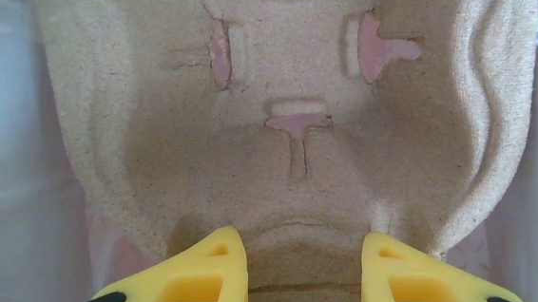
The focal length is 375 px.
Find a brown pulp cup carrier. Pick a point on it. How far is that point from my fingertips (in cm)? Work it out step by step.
Where the fingertips would meet: pixel (304, 252), depth ≈ 9.4 cm
Brown pulp cup carrier: pixel (295, 57), depth ≈ 11.4 cm
Forward = object depth - fingertip depth = 11.4 - 9.4 = 2.0 cm
Right of the fingertips ≈ -0.3 cm
Down from the fingertips ≈ -5.2 cm
Straight-line distance = √(forward² + right² + down²) = √(2.0² + (-0.3)² + (-5.2)²) = 5.6 cm
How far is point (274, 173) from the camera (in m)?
0.100
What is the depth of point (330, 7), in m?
0.111
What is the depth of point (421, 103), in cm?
9.6
